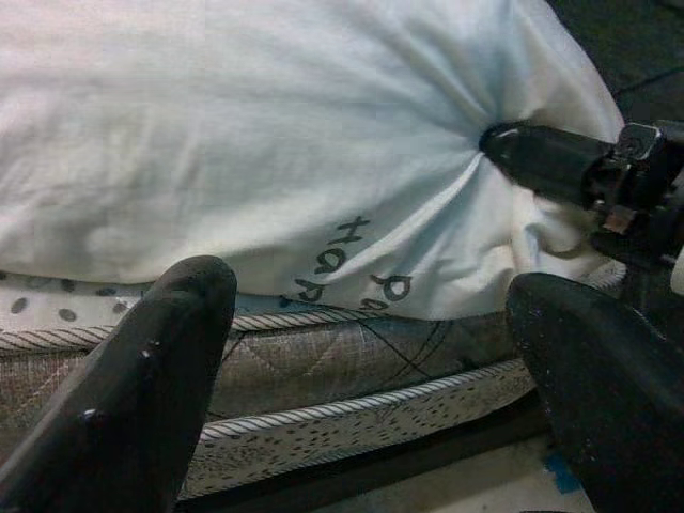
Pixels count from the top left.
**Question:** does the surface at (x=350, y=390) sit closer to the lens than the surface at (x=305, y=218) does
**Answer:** No.

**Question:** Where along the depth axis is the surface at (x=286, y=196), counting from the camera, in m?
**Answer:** 0.179 m.

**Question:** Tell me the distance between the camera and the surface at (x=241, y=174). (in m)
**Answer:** 0.174 m.

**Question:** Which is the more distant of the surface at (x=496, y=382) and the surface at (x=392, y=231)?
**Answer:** The surface at (x=496, y=382).

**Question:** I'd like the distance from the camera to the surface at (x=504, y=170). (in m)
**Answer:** 0.215 m.

